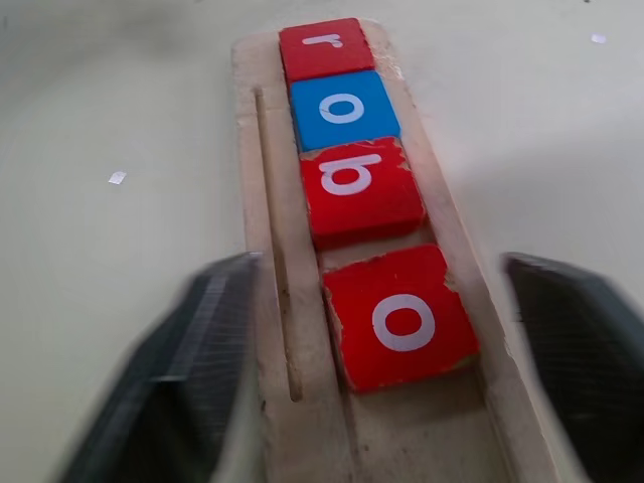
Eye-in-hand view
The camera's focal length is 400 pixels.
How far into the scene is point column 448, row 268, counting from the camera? 9.8cm.
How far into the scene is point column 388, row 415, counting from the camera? 9.1cm.
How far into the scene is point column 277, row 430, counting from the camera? 8.6cm.
